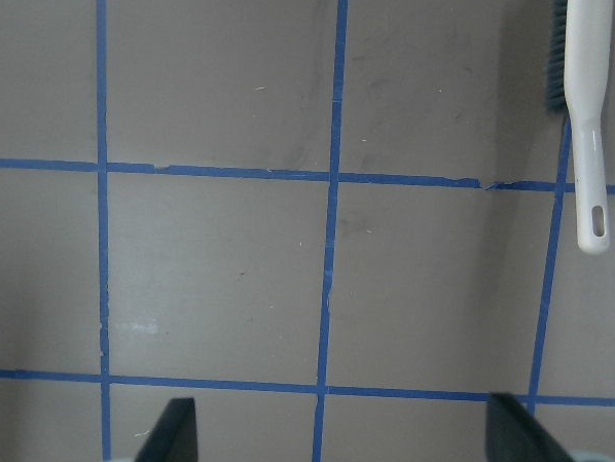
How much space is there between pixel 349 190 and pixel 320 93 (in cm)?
10.4

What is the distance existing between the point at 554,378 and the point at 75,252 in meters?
0.55

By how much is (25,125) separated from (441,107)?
43.2 cm

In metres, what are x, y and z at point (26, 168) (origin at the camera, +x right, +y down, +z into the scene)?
(-0.298, -0.067, 0.502)

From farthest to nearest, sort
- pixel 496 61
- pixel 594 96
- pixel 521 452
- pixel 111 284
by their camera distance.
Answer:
pixel 111 284 → pixel 496 61 → pixel 594 96 → pixel 521 452

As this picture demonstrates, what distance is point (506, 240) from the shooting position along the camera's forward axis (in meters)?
0.51

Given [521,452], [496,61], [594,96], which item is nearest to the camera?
[521,452]

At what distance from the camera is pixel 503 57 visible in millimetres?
483

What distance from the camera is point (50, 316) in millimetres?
527

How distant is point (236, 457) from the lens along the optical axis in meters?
0.55

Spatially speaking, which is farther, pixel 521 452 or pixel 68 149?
pixel 68 149

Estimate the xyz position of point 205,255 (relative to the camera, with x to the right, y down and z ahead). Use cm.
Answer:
(-11.1, 2.7, 51.5)

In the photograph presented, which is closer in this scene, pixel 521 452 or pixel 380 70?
pixel 521 452

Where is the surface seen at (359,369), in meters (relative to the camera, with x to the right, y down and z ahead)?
(0.058, 0.156, 0.534)

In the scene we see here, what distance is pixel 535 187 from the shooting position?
1.647 ft

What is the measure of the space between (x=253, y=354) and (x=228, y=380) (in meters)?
0.04

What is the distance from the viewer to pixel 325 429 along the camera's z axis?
54.5 centimetres

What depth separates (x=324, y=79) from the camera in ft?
1.60

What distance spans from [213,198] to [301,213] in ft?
0.31

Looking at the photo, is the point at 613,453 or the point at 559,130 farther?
the point at 613,453

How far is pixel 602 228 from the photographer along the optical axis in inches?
16.62

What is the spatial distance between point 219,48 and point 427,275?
1.051ft

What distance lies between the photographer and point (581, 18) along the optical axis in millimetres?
426
